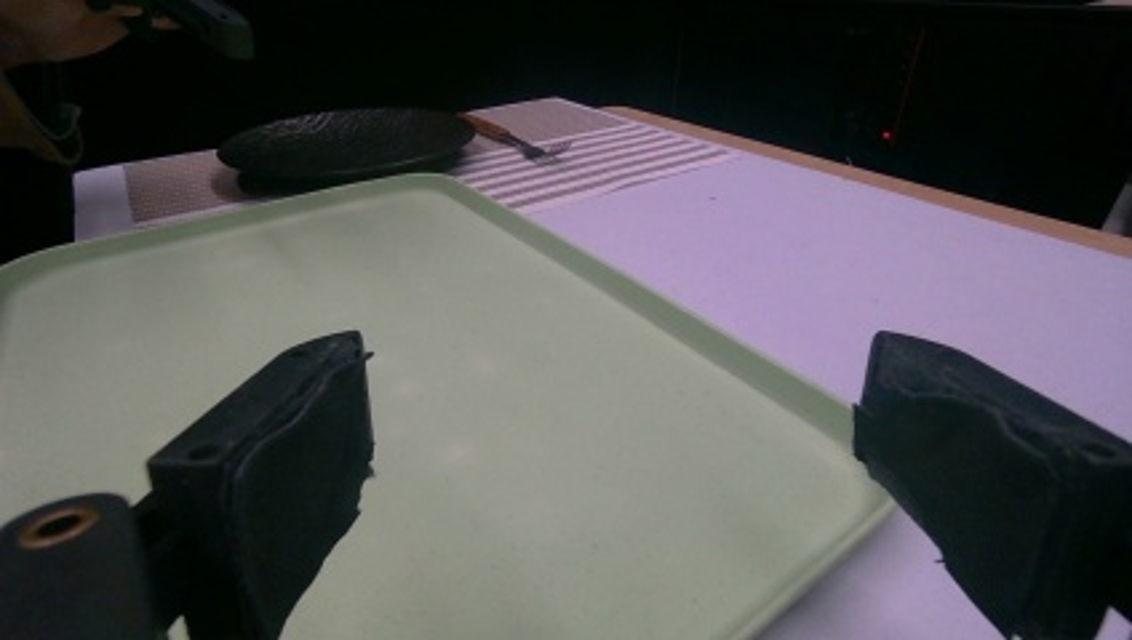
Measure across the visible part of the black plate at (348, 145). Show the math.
True size ≈ 20.6 cm
Edge pixels: (222, 145), (463, 145)
Size in the image = 463 - 222 = 241 px
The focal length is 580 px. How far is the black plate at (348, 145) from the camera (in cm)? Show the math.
Depth = focal length · true size / size in the image = 580 · 20.6 / 241 = 49.6 cm
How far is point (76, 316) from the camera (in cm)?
28.6
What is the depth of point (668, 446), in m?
0.21
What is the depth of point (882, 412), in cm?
8.7
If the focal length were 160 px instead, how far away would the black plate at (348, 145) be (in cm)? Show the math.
Depth = focal length · true size / size in the image = 160 · 20.6 / 241 = 13.7 cm
